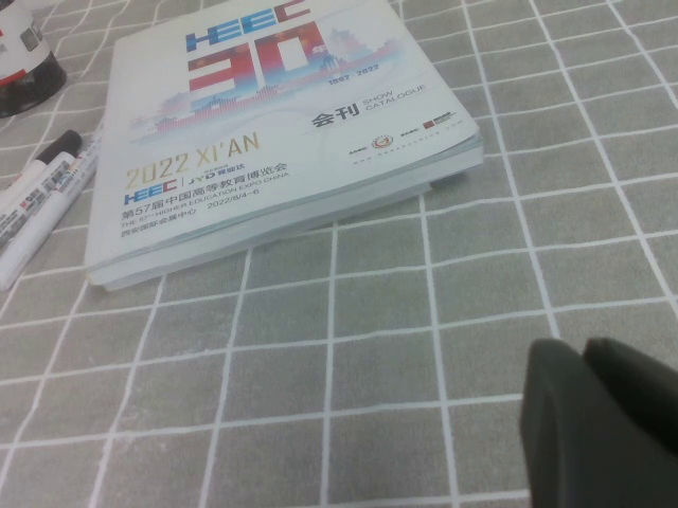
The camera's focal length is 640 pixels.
Operator: Depth check: is point <134, 123> in front of point <346, 308> from the camera's point of view?
Robot: No
Operator: Tell me how far into the scene point <284, 184> sits, measured from the camera. No need to be exact.
Robot: 0.34 m
Operator: Point <468, 398> closer than point <486, 287>?
Robot: Yes
Operator: From the camera, how far is point <345, 151>? No need to be exact.
Robot: 0.34 m
